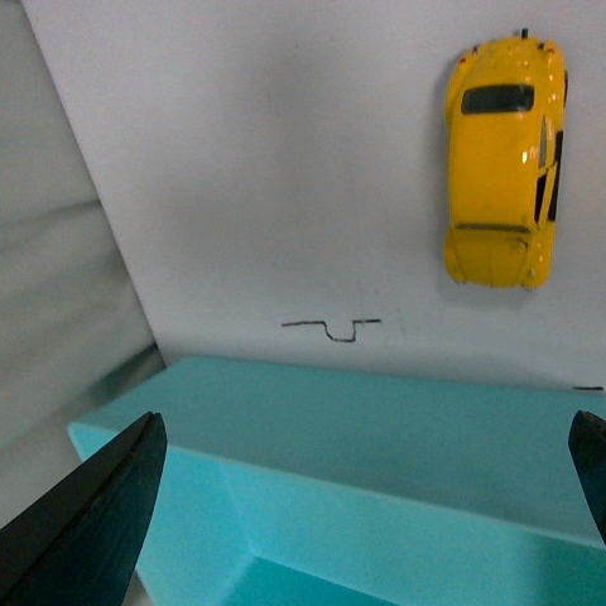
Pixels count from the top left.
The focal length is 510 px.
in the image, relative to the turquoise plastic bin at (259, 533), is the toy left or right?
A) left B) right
B)

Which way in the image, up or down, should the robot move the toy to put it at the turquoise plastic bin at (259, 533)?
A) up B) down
B)

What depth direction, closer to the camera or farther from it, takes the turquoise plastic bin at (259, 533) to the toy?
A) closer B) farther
A)

